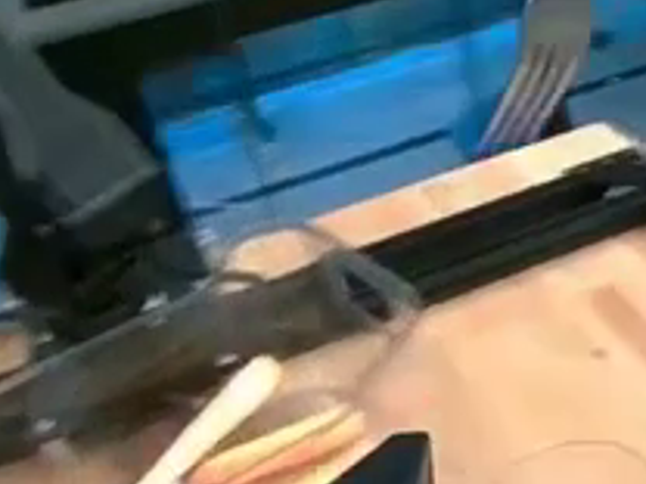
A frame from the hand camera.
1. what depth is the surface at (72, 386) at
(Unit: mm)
About 631 millimeters from the camera.
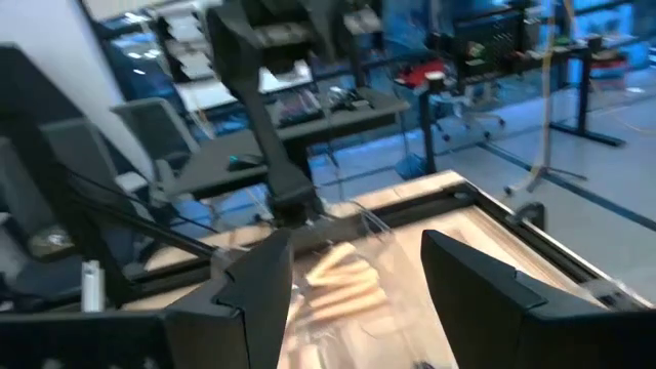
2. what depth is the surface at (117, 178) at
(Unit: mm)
About 1671 millimeters from the camera.
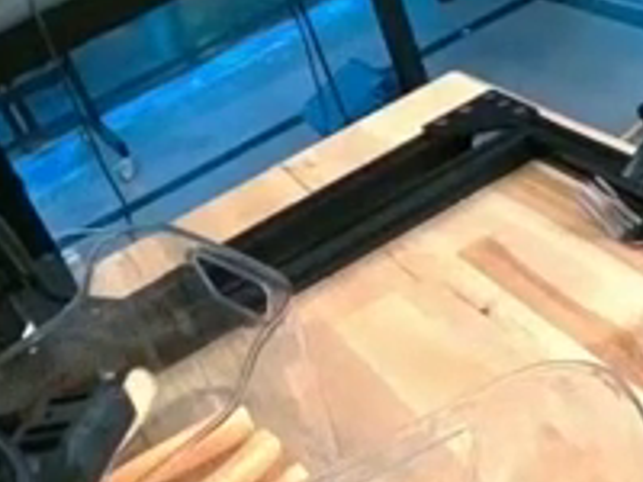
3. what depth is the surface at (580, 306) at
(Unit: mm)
About 549 millimeters from the camera.
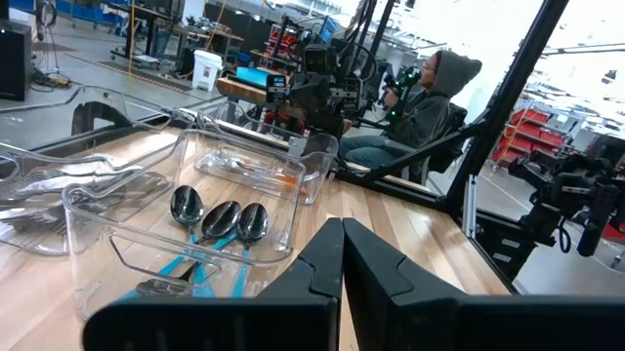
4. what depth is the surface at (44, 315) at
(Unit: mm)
About 244 millimeters from the camera.
